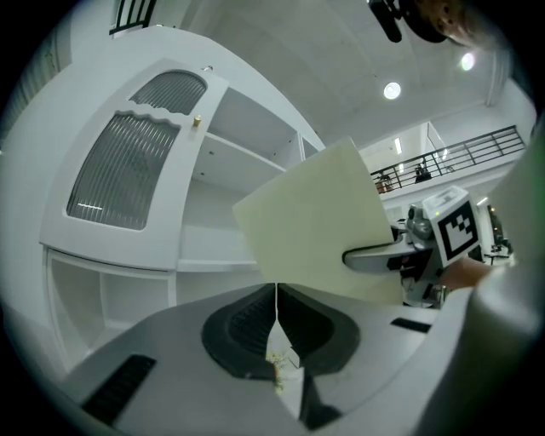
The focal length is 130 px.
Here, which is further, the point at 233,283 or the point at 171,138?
the point at 233,283

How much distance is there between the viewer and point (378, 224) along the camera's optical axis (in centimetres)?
14.6

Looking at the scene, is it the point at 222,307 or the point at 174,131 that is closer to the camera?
the point at 222,307

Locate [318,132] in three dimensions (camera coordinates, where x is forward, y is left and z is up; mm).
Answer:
(4079, -1642, 3150)

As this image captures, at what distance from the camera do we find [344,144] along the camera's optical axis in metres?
0.145

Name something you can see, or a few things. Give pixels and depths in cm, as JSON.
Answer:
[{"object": "box", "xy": [324, 231], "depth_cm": 17.6}]

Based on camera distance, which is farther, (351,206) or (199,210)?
(199,210)

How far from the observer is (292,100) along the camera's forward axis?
296.0 centimetres

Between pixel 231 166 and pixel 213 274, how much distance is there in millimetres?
398

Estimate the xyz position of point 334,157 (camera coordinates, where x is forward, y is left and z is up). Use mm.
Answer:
(155, -82, 81)

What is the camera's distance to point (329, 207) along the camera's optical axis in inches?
6.64

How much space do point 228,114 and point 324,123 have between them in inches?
189.84

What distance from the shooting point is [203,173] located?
434 mm

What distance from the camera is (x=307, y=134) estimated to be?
1.291 metres

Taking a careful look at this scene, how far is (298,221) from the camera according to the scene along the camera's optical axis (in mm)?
188

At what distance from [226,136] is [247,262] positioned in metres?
0.638

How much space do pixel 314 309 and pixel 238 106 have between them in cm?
69.0

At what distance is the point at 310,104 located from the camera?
3.132m
